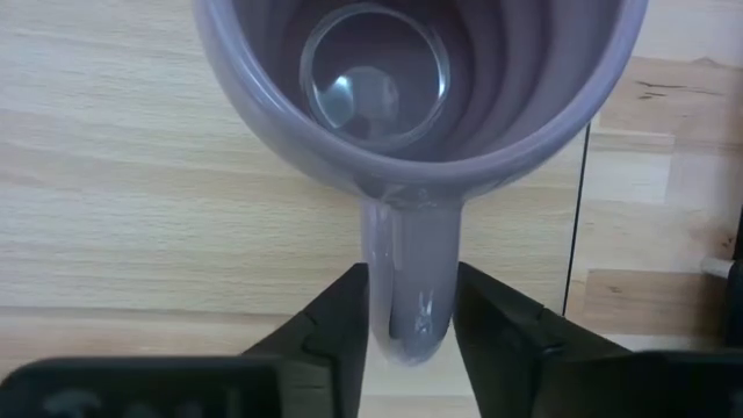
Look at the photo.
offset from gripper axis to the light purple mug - 0.9 cm to the right, 4.3 cm up.
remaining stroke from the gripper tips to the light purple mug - 8.5 cm.
